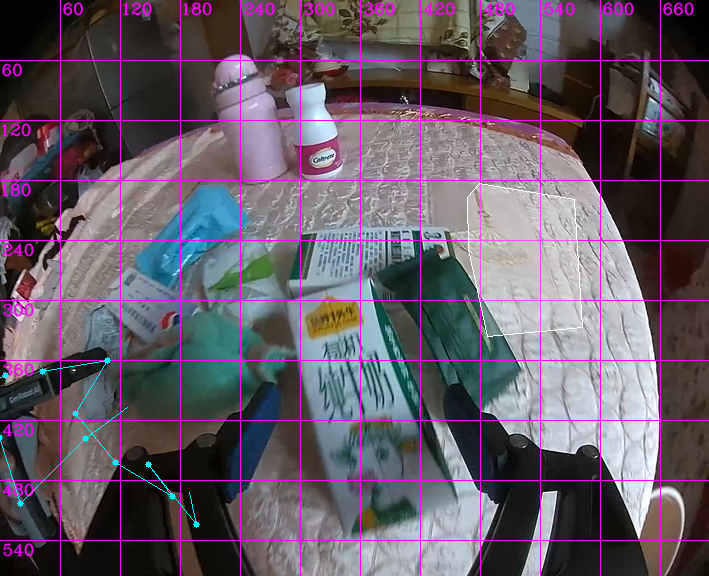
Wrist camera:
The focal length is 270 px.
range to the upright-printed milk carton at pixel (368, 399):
4.3 inches.
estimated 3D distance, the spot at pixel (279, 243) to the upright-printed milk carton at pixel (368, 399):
6.6 inches.
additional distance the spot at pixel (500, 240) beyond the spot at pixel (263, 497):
3.3 inches.
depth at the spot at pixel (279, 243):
8.9 inches.
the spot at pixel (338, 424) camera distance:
4.1 inches.
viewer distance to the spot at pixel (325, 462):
3.8 inches.
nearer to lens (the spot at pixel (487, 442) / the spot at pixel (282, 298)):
The spot at pixel (487, 442).
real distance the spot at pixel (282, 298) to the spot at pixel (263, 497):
4.8 inches.
